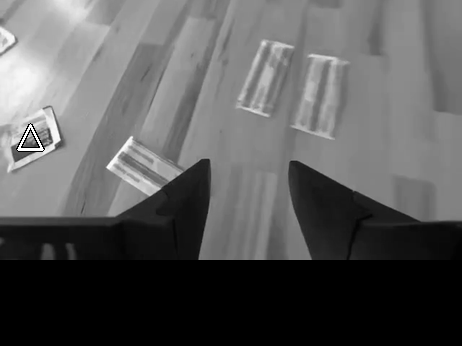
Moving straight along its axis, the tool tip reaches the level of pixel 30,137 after 4 inches.
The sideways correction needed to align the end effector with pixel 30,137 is 8 inches to the left.
